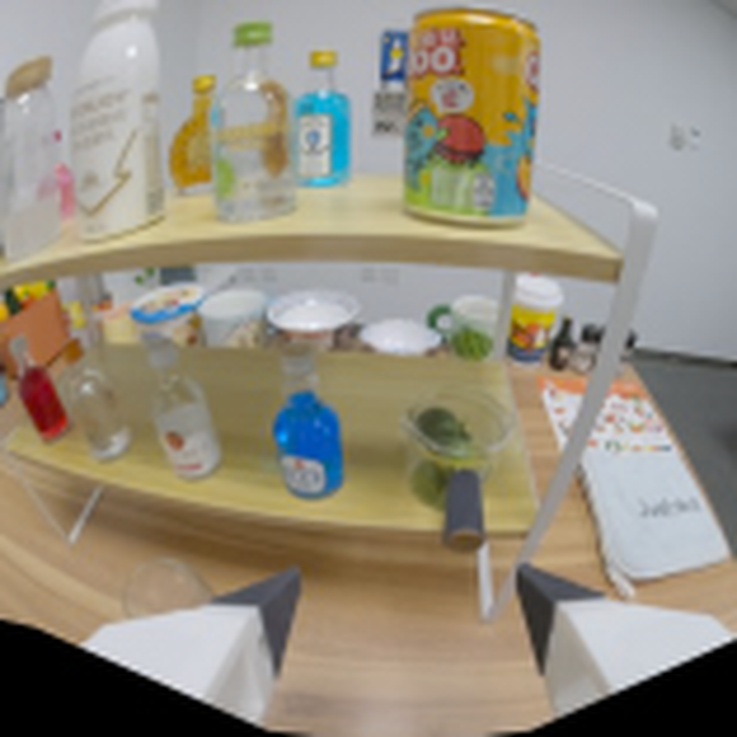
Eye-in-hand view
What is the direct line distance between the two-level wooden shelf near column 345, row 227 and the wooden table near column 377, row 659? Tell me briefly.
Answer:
Around 0.333 m.
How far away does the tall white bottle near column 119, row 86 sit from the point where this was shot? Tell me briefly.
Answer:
Somewhere near 0.130 m.
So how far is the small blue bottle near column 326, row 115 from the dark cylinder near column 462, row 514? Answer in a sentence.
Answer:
It's about 0.242 m.
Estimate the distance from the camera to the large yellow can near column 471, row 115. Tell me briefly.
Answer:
Roughly 0.124 m from the viewpoint.
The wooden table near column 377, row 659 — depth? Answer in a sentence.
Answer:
The camera is 0.287 m from the wooden table near column 377, row 659.
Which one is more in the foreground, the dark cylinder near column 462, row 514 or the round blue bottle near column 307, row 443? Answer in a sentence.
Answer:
The dark cylinder is the nearer one.
